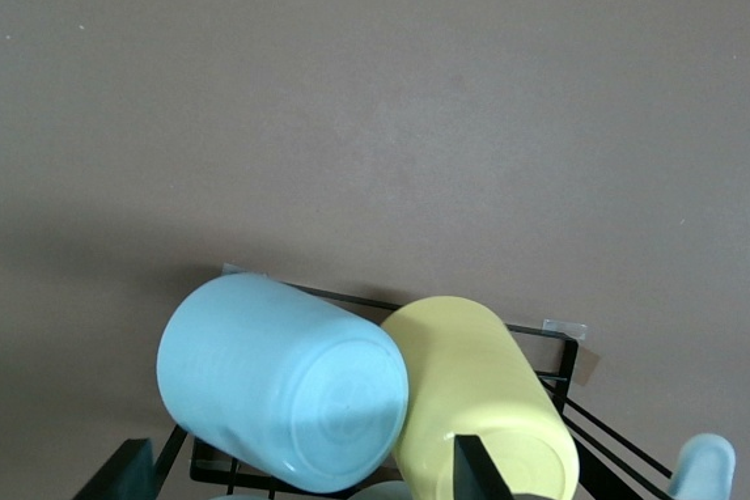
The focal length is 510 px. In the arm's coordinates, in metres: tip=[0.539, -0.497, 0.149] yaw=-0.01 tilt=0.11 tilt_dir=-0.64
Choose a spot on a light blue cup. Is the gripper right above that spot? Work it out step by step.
Light blue cup: at (283, 381)
Spot straight below the gripper: (306, 446)
Offset right in the image ≈ -0.006 m
Offset up in the image ≈ 0.022 m
Image right, in the arm's axes = (cos(yaw), sin(yaw)) = (cos(-0.01), sin(-0.01)) = (1.000, -0.010)
Image up, in the arm's axes = (-sin(yaw), cos(yaw)) = (0.010, 1.000)
Move = offset right * image right + offset up * image up = -0.006 * (1.000, -0.010) + 0.022 * (0.010, 1.000) = (-0.006, 0.022) m
Target = tip + move = (0.539, -0.497) + (-0.006, 0.022) = (0.533, -0.475) m
Distance to move = sqrt((-0.006)^2 + 0.022^2) = 0.023 m
Lined up (within 0.02 m)? 0.023 >= 0.02, so no
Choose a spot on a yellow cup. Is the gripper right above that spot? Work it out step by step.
Yellow cup: at (478, 412)
Spot straight below the gripper: (306, 446)
Offset right in the image ≈ 0.057 m
Offset up in the image ≈ 0.009 m
Image right, in the arm's axes = (cos(yaw), sin(yaw)) = (cos(-0.01), sin(-0.01)) = (1.000, -0.010)
Image up, in the arm's axes = (-sin(yaw), cos(yaw)) = (0.010, 1.000)
Move = offset right * image right + offset up * image up = 0.057 * (1.000, -0.010) + 0.009 * (0.010, 1.000) = (0.057, 0.008) m
Target = tip + move = (0.539, -0.497) + (0.057, 0.008) = (0.596, -0.489) m
Distance to move = sqrt(0.057^2 + 0.008^2) = 0.058 m
Lined up (within 0.02 m)? 0.058 >= 0.02, so no
